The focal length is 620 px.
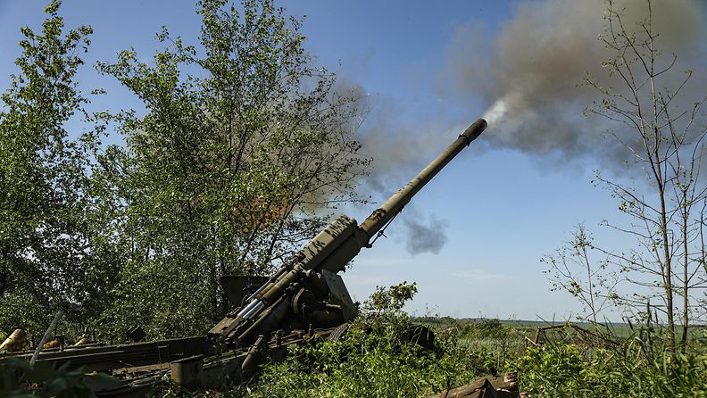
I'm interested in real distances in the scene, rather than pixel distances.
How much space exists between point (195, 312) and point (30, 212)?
20.5ft

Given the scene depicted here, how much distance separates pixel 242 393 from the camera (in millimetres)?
6344

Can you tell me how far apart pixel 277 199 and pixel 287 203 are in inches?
28.6

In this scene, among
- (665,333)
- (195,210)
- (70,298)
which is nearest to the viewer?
(665,333)

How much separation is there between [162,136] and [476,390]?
47.8ft

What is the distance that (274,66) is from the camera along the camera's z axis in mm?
17875

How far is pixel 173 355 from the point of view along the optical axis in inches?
323

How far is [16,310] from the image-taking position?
57.5 feet

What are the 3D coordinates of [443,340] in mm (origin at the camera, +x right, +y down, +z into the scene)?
(1281, 2020, 8875)

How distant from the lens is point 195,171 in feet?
55.9

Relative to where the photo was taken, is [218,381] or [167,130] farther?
[167,130]

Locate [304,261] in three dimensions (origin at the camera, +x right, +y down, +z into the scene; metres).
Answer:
(-0.88, 1.12, 11.22)

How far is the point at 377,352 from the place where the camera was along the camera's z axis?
20.9 ft

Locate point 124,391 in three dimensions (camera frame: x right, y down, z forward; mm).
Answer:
(-2022, 1699, 5488)

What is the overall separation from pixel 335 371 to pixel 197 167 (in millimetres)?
12123

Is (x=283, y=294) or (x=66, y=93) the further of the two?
(x=66, y=93)

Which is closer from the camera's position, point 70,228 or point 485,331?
point 485,331

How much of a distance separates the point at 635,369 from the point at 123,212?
12813 mm

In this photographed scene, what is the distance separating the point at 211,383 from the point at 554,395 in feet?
11.4

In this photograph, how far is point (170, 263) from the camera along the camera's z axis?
14.5 m

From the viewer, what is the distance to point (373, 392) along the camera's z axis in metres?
5.41

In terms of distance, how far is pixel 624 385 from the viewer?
177 inches

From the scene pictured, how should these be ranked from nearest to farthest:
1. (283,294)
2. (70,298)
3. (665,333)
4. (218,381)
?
(665,333) → (218,381) → (283,294) → (70,298)
